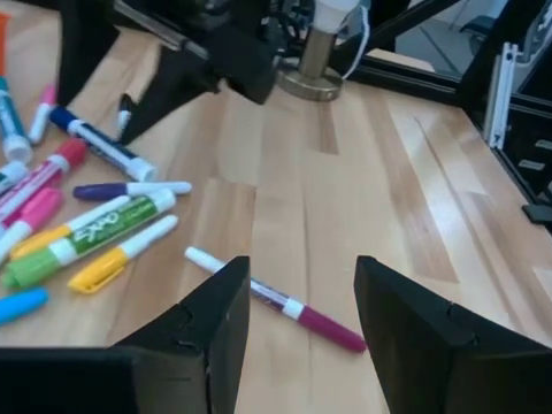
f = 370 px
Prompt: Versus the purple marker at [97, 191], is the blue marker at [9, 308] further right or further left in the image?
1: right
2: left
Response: 2

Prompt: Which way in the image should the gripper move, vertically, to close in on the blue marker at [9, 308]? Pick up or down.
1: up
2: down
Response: 2

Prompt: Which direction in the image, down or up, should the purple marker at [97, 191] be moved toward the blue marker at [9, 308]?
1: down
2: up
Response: 1

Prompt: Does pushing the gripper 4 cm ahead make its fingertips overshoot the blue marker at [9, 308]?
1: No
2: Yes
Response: 1

